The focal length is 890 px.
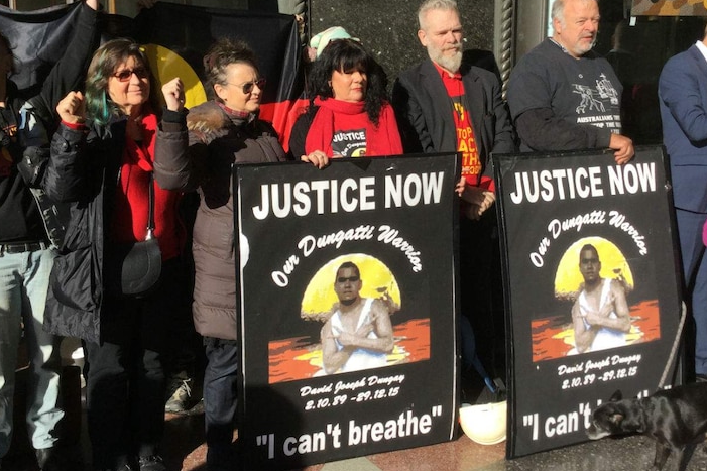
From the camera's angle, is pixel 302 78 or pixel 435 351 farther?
pixel 302 78

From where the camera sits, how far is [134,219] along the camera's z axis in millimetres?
3493

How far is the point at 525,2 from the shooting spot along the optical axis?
558 cm

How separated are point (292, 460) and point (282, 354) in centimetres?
47

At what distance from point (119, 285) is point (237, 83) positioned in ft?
3.01

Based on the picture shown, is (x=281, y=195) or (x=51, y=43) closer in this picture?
(x=281, y=195)

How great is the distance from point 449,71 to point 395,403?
5.43ft

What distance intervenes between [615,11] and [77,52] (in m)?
3.49

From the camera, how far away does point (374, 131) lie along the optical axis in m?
3.98

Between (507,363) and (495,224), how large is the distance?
1018mm

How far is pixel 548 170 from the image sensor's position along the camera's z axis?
149 inches

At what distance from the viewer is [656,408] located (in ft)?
12.0

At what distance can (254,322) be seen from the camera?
3526 mm

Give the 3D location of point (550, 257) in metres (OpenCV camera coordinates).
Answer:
(0.85, 0.10, 3.82)

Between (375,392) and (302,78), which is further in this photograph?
(302,78)

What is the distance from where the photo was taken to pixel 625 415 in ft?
11.9

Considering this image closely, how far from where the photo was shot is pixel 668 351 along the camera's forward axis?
4124mm

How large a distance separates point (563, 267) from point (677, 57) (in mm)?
1449

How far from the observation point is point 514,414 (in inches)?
149

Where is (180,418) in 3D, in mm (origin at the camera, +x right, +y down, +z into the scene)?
(-864, 910, 4443)

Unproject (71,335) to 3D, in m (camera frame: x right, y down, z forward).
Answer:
(-1.10, 0.39, 3.47)
